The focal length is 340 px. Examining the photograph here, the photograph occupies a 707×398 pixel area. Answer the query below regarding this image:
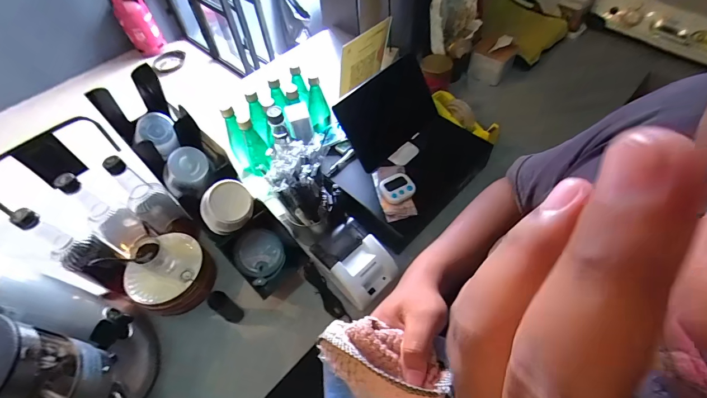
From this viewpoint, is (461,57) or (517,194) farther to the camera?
(461,57)

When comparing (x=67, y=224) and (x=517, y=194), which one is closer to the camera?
(x=517, y=194)

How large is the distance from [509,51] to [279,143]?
2.543 ft

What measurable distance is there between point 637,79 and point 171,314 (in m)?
1.476

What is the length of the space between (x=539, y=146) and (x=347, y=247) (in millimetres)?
767

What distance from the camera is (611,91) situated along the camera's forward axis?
3.604ft

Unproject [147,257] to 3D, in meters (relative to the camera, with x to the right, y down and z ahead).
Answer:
(-0.381, 0.109, 0.631)

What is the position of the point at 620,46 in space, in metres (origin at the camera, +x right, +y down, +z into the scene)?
(0.907, -0.520, 1.162)

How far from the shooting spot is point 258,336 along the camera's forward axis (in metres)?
0.673

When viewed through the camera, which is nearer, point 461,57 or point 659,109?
point 659,109

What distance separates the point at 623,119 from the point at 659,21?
1.334m

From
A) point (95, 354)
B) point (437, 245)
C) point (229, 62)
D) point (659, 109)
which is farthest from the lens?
point (229, 62)

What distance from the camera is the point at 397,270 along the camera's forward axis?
70.2cm

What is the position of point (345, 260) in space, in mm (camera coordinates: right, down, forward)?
(-15, 120, 670)

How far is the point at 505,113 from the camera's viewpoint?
1.074 m

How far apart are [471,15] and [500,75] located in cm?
19.3

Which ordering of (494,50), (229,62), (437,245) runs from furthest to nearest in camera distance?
1. (229,62)
2. (494,50)
3. (437,245)

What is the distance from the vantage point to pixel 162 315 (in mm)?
692

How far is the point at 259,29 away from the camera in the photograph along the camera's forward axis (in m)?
2.198

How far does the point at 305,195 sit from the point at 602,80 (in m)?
1.071

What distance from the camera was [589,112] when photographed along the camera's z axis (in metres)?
1.093

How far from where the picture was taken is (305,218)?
0.669 m

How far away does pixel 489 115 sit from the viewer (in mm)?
1076
